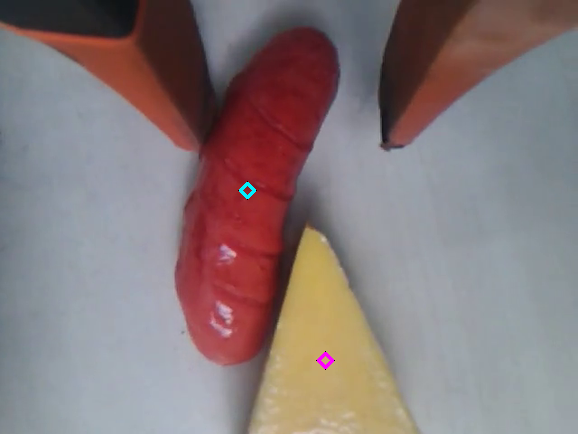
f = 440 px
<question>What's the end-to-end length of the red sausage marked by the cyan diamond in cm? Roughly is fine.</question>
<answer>9</answer>
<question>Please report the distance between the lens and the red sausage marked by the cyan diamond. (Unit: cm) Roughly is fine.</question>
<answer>11</answer>
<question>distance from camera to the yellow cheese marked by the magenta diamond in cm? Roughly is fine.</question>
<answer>10</answer>
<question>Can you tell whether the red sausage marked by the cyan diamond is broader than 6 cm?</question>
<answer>No</answer>
